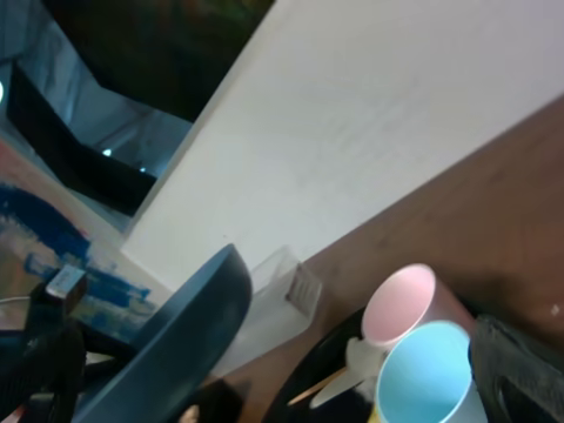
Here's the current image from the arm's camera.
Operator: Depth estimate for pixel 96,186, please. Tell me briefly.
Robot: Pixel 96,186 sits about 43.9 in away.
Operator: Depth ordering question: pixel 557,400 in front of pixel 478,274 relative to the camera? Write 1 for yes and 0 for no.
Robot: 1
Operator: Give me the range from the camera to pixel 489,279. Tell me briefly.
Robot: About 14.7 in from the camera.
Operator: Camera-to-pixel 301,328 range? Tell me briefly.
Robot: That's 24.5 in.
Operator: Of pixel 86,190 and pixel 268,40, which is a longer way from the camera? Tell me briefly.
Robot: Pixel 86,190 is further away.
